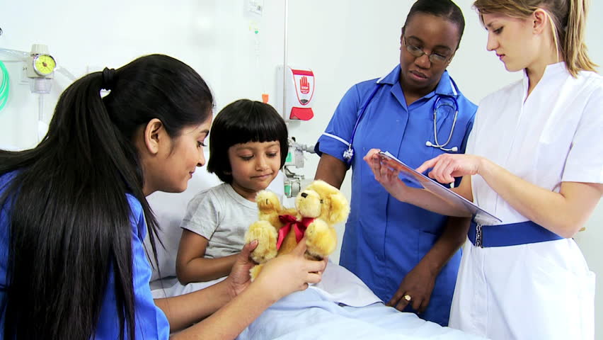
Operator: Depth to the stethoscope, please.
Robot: 1.68m
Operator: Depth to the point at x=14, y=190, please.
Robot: 1.10m
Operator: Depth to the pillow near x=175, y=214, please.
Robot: 1.77m
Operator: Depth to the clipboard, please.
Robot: 1.38m
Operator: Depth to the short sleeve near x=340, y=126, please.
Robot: 1.80m
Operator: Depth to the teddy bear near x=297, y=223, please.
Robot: 1.43m
